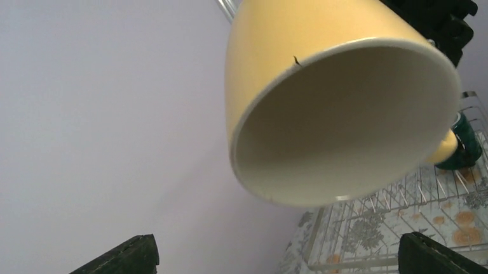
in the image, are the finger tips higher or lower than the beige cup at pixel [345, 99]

lower

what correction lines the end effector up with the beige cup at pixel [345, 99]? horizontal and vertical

3.3cm to the right, then 3.9cm up

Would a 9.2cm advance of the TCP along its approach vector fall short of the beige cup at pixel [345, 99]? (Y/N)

N

